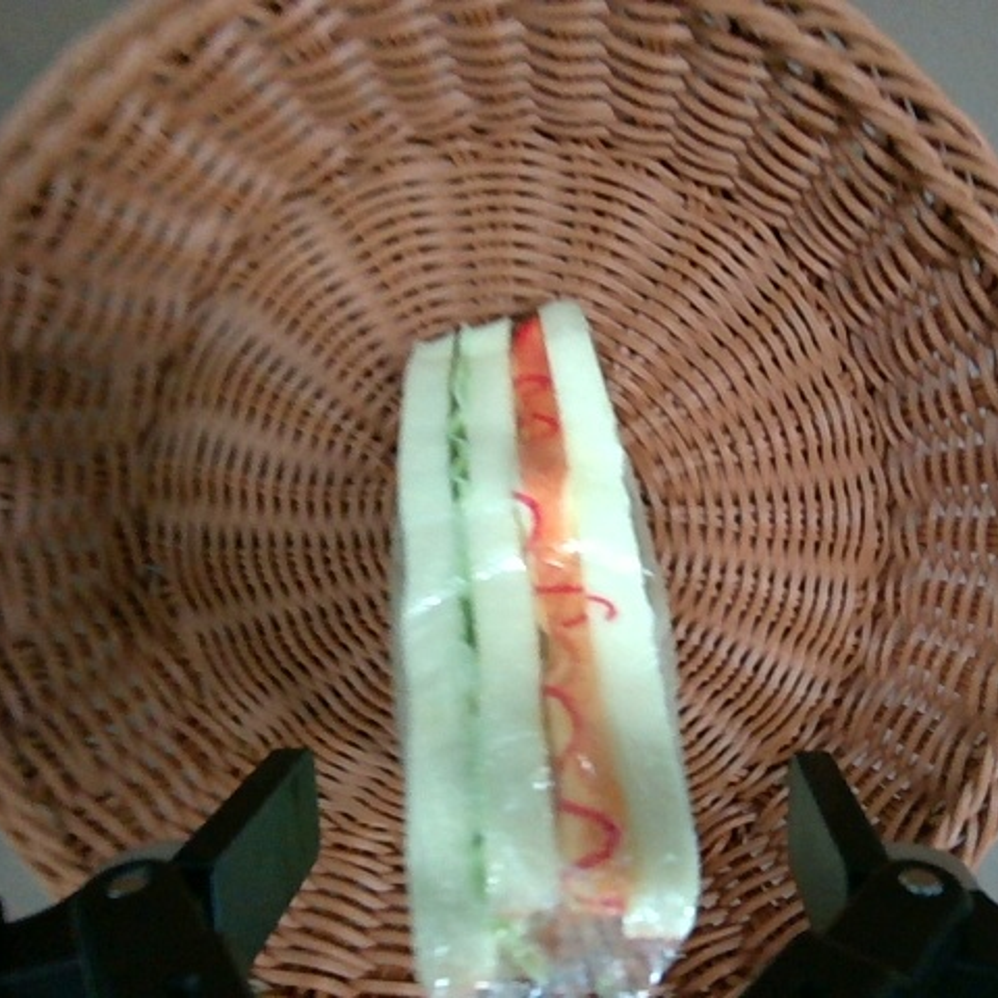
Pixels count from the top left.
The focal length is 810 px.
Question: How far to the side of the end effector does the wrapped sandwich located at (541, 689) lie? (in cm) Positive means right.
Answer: -0.2

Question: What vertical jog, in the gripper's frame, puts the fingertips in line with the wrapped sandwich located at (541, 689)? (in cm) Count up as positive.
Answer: 2.1

